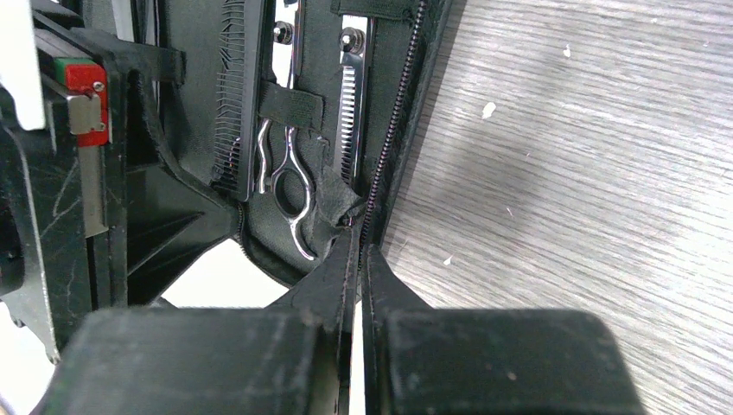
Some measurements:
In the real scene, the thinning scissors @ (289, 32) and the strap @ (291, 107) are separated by 31 millimeters, point to point.
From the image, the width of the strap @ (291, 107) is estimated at 16 millimeters.
